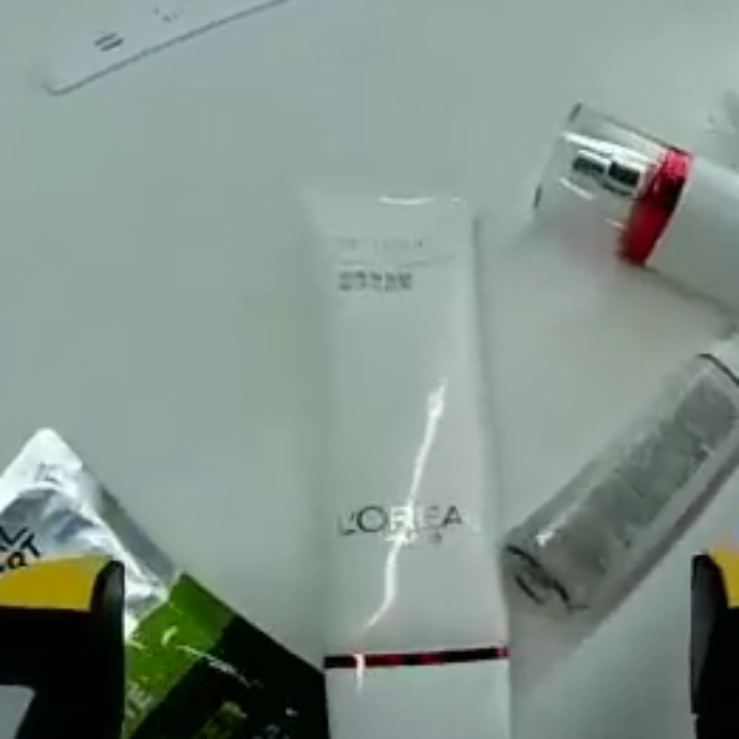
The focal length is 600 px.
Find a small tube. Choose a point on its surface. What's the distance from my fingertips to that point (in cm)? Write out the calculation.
Where the fingertips would meet: at (398, 522), depth ≈ 12.4 cm
Small tube: at (414, 610), depth ≈ 11.7 cm
Forward = object depth - fingertip depth = 11.7 - 12.4 = -0.7 cm
Right of the fingertips ≈ 0.3 cm
Down from the fingertips ≈ 1.8 cm
Straight-line distance = sqrt(forward^2 + right^2 + down^2) = sqrt((-0.7)^2 + 0.3^2 + 1.8^2) = 2.0 cm
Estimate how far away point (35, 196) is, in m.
0.21
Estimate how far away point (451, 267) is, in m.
0.19
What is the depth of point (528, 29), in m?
0.32
